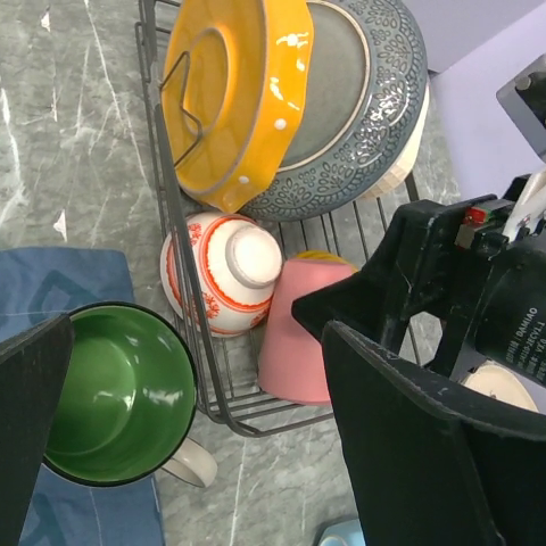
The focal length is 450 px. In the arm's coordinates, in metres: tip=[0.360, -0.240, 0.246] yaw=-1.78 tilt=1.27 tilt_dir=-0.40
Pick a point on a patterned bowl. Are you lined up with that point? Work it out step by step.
Patterned bowl: pixel (367, 71)
Going straight down, the gripper lands at: (53, 382)
Offset right in the image ≈ 0.161 m
Offset up in the image ≈ 0.220 m
Image right, in the arm's axes = (cos(yaw), sin(yaw)) = (cos(-1.78), sin(-1.78)) = (-0.208, -0.978)
Image up, in the arm's axes = (-sin(yaw), cos(yaw)) = (0.978, -0.208)
Move = offset right × image right + offset up × image up = 0.161 × (-0.208, -0.978) + 0.220 × (0.978, -0.208) = (0.182, -0.203) m
New position = tip + move = (0.360, -0.240) + (0.182, -0.203) = (0.542, -0.443) m
Distance to move = √(0.182² + (-0.203)²) = 0.273 m
Lined up (within 0.02 m)? 0.273 ≥ 0.02, so no
